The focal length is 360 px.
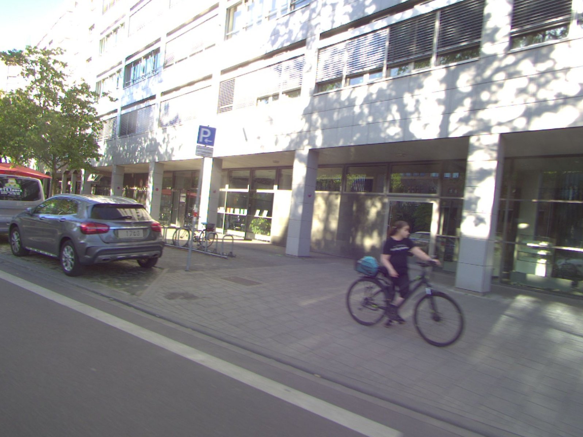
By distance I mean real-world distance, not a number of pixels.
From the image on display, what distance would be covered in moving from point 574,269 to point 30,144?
25750mm

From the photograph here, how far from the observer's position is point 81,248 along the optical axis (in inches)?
261

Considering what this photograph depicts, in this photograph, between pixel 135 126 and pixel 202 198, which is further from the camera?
pixel 135 126

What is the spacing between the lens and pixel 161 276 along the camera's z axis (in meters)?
7.66

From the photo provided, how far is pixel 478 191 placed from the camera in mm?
8484

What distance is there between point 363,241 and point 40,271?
9999 mm

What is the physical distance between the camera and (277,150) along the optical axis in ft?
44.6

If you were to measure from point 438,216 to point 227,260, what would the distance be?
6887mm

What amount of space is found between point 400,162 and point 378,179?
344 centimetres

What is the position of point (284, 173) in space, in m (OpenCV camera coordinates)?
(-0.38, -2.28, 19.13)

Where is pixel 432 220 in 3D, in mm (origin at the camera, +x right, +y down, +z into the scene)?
(4645, 76, 11742)

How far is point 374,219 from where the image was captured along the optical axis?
13.3m

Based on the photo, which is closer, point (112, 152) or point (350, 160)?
point (350, 160)

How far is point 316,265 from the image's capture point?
1132 cm

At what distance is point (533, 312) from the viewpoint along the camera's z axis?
7327mm

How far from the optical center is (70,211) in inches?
277

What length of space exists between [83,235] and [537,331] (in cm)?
819

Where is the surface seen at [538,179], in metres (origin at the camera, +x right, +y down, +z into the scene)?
(8.28, -1.26, 11.90)

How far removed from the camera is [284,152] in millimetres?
13360

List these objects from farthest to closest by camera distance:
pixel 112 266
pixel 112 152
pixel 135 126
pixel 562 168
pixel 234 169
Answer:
pixel 112 152, pixel 135 126, pixel 234 169, pixel 562 168, pixel 112 266

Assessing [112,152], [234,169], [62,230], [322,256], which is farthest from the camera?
[112,152]

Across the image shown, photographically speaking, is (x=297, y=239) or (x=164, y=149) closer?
(x=297, y=239)

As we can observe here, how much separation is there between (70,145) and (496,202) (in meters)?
20.1
